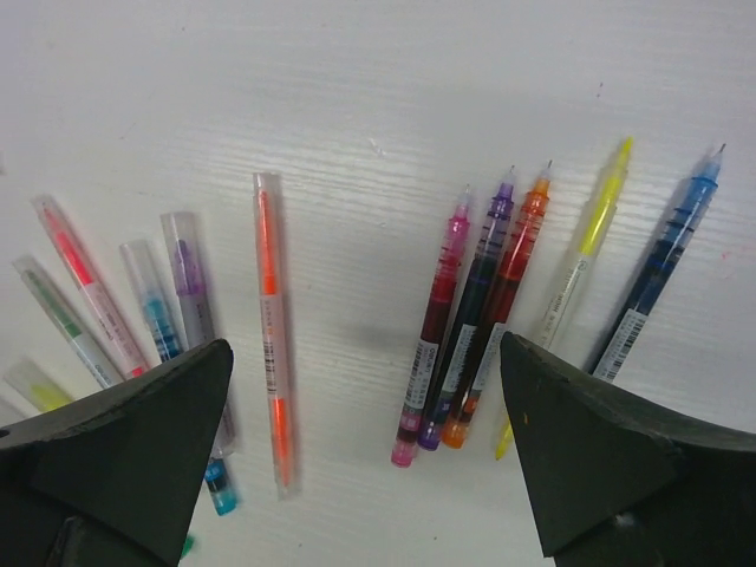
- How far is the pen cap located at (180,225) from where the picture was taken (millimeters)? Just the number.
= 218
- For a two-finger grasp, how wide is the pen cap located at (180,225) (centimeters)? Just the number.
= 1.4
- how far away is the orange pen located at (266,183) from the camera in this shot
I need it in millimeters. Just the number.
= 209
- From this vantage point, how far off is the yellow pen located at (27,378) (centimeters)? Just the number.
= 25.3
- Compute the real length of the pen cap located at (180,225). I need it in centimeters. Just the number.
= 3.9
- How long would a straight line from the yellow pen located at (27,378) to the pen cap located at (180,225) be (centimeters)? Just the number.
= 13.2
